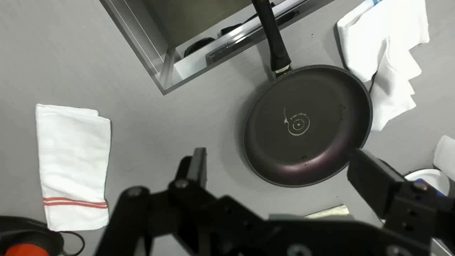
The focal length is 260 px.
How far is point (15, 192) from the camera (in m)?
0.648
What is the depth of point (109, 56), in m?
0.541
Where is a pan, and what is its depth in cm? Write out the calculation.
Pixel: (308, 123)
Edges: (264, 92), (370, 99)
Size in pixels = sqrt((370 - 264)^2 + (99 - 92)^2) = 106 px
True size ≈ 24.3 cm
Distance = focal length * true size / size in pixels = 260 * 24.3 / 106 = 59.6 cm
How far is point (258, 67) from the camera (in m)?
0.590
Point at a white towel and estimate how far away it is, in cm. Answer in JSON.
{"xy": [73, 131], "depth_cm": 59.7}
